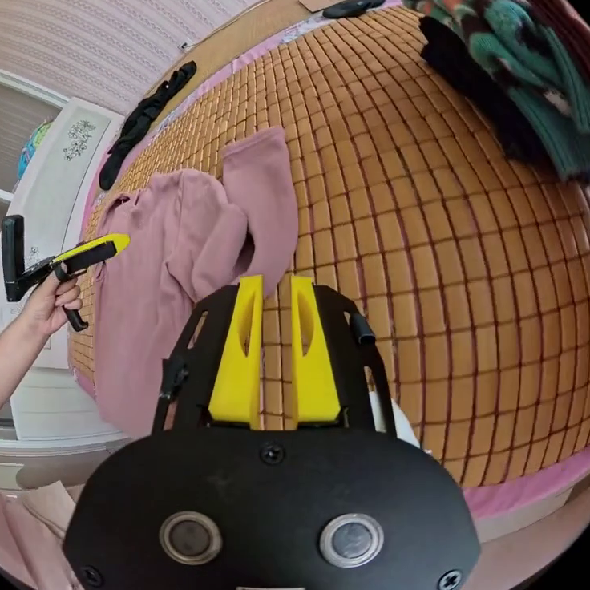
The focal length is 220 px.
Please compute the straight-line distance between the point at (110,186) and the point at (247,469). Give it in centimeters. Roughly 126.6 centimeters in a straight line.
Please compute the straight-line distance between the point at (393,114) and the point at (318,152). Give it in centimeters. Roughly 11.4 centimeters in a straight line.
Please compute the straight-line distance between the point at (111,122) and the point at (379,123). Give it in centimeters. Roughly 205.0 centimeters in a straight line.
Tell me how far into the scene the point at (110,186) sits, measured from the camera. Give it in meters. Somewhere near 0.762 meters.
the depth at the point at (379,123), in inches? I'd estimate 8.7 inches.
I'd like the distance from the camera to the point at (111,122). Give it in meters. Maybe 1.014 meters.
